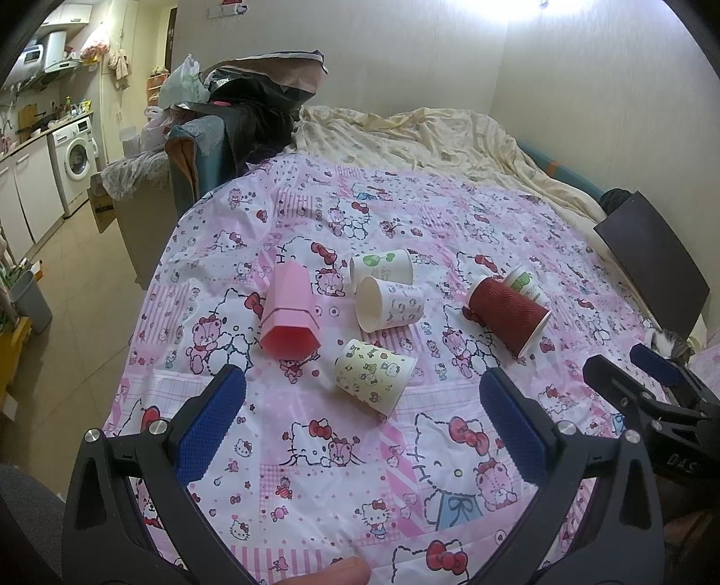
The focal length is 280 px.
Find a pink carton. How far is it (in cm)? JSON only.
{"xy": [291, 330], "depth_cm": 28.1}
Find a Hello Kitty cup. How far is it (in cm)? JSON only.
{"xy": [383, 305], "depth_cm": 32.4}
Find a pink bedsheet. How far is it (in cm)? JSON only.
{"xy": [308, 482], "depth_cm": 20.1}
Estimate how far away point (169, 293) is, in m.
0.341
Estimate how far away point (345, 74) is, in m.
1.252
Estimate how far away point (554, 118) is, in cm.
100.3
